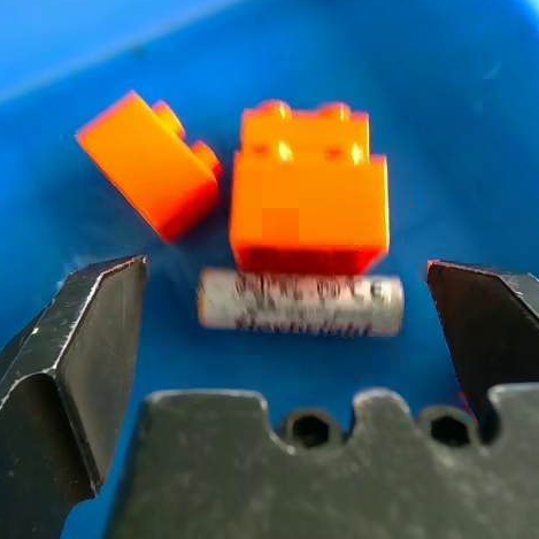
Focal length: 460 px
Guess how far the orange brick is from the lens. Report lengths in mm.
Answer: Somewhere near 98 mm.
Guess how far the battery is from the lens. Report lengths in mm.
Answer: Somewhere near 108 mm.
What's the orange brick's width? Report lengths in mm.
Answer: I'd put it at 33 mm.
